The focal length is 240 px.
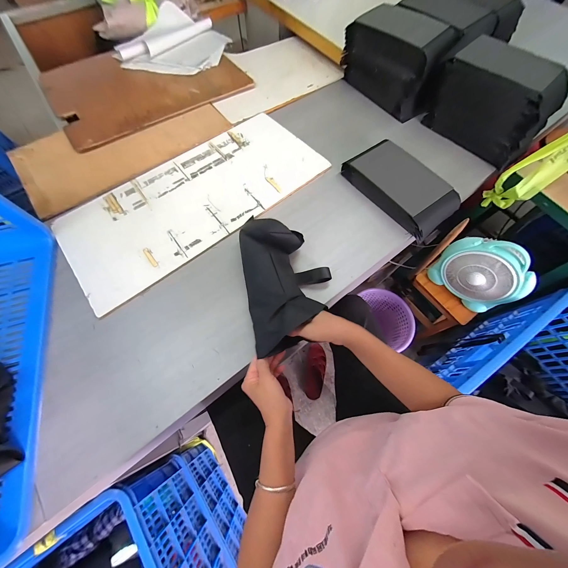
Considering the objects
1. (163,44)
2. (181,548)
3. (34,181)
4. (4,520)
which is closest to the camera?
(4,520)

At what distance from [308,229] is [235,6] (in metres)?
1.34

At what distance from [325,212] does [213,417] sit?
0.58 metres

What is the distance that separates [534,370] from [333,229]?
1009 mm

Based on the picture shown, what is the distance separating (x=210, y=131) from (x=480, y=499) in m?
0.91

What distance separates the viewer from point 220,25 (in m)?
1.22

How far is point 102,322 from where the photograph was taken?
1.648 feet

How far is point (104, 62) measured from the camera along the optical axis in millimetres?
838

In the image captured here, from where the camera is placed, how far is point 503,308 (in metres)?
0.96

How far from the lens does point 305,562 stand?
0.713ft

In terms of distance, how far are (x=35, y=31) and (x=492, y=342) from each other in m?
2.19

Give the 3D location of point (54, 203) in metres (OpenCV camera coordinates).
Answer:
(-0.593, -0.207, 0.620)

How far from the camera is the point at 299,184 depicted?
2.134 ft

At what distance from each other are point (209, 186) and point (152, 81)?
0.48 metres

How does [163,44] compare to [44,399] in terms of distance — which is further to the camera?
[163,44]

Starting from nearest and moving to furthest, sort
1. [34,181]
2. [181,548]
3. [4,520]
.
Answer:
[4,520] → [181,548] → [34,181]

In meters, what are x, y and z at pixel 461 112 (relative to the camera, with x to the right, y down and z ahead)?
(0.488, -0.470, 0.658)

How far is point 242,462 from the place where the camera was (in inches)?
20.40

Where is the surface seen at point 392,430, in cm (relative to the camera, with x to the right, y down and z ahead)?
(14.8, 19.9, 32.6)

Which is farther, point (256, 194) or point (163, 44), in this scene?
point (163, 44)

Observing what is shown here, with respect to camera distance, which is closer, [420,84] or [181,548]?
[181,548]

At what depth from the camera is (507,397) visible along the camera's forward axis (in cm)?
89.2

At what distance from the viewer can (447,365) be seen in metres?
0.85
